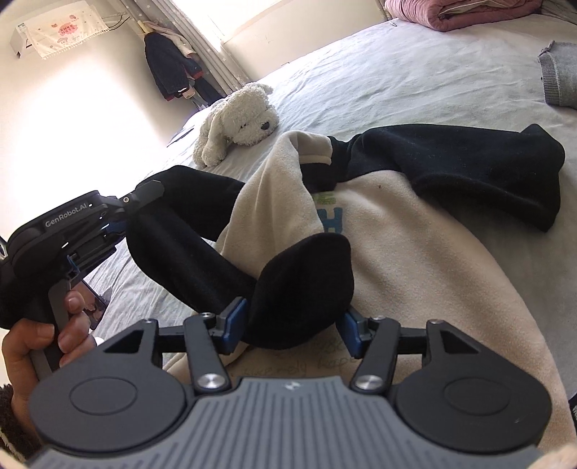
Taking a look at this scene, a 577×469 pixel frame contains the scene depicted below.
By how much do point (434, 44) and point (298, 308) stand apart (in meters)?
0.663

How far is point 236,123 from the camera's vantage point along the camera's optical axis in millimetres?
509

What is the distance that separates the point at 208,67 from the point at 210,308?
103.81 inches

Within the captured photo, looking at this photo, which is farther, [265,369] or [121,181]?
[121,181]

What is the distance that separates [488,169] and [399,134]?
9.2 cm

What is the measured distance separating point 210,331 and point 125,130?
232.3 cm

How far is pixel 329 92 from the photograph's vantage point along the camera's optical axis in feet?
1.708

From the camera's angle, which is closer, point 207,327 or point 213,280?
point 207,327

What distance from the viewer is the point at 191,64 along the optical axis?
193.5cm

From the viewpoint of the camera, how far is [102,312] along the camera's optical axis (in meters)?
0.438

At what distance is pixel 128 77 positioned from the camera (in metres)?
1.757

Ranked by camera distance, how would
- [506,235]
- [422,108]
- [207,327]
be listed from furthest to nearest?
[422,108] > [506,235] > [207,327]

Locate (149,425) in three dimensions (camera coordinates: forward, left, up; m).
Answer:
(0.038, 0.028, -0.037)

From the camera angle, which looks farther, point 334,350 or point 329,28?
point 329,28

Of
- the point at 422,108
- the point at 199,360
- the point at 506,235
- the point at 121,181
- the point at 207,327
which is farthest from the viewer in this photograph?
the point at 121,181

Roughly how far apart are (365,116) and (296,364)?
0.352m

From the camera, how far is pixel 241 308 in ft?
0.391

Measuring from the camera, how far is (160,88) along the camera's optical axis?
78.80 inches

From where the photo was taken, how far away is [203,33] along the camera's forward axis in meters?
1.804

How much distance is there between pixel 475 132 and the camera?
0.173m

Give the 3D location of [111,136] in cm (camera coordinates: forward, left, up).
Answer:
(165.4, 140.1, 80.5)

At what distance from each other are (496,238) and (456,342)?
0.119 m

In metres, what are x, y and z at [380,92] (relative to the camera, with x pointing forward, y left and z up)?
(0.393, -0.154, 0.252)
